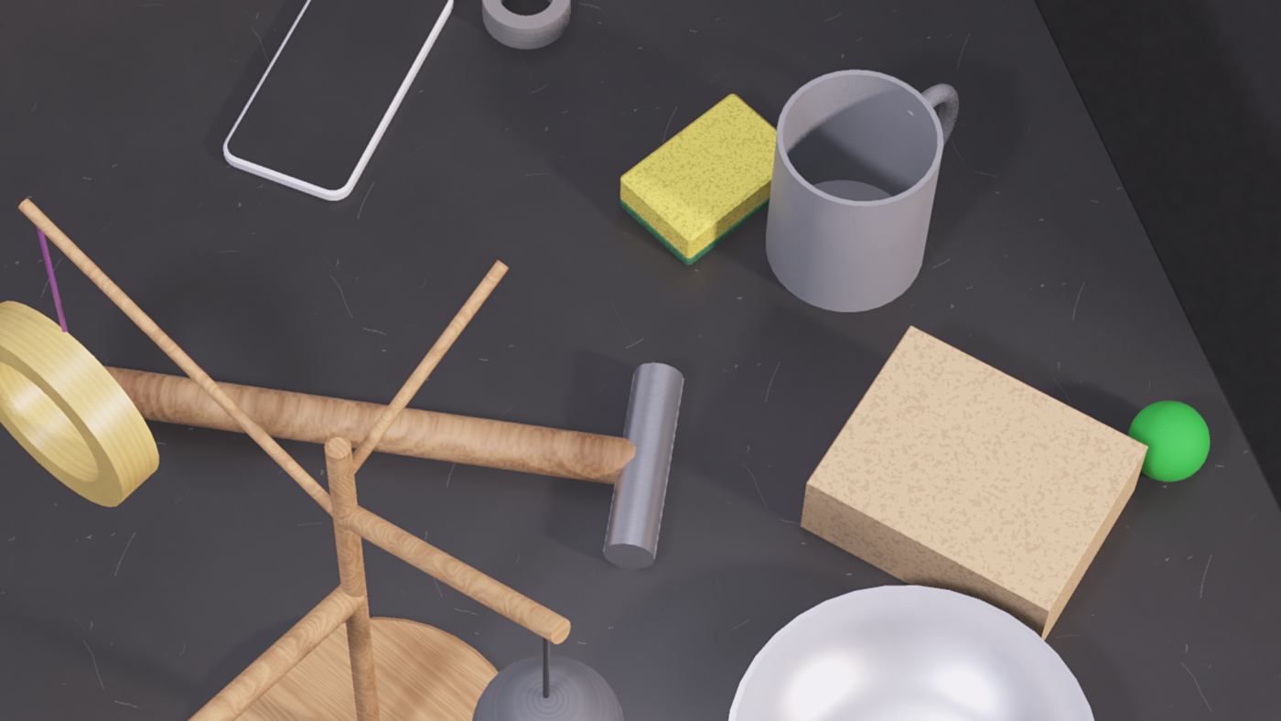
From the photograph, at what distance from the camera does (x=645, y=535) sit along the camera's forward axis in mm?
1646

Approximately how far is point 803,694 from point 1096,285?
12.19 inches

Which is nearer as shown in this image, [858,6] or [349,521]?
[349,521]

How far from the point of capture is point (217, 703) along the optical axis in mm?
1393

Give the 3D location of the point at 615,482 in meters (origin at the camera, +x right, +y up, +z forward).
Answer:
(-0.013, -0.064, 1.674)

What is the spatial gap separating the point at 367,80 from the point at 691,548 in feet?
1.133

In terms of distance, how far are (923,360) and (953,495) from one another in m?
0.081

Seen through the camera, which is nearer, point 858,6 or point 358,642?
point 358,642

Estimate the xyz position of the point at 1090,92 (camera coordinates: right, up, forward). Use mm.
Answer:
(343, 204, 2435)

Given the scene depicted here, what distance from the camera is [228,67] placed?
1825 millimetres

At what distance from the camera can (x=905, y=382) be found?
1.670m

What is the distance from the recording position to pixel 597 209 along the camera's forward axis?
1.780 metres

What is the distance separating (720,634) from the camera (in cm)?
164.5

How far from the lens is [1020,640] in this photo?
5.250 ft

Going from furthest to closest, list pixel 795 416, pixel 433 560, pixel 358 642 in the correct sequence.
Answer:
pixel 795 416 → pixel 358 642 → pixel 433 560

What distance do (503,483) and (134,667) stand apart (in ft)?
0.706

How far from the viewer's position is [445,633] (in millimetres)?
1627
